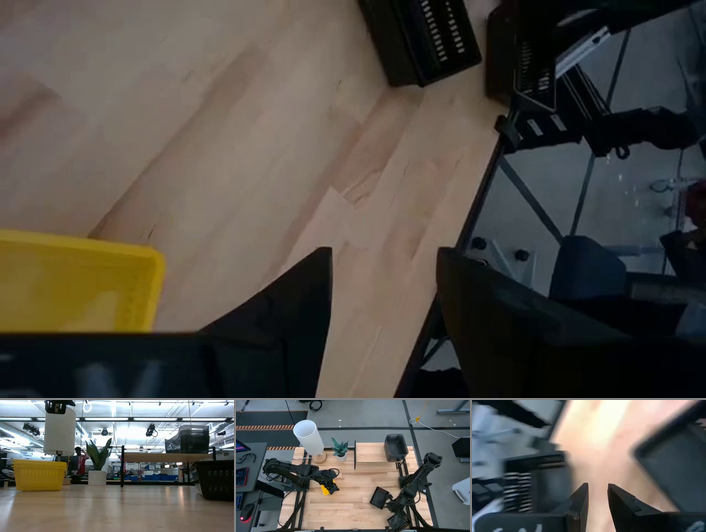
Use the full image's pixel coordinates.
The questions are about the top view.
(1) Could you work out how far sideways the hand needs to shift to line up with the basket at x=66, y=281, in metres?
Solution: 0.21 metres left, roughly.
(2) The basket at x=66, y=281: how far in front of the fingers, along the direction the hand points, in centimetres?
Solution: Approximately 11 centimetres.
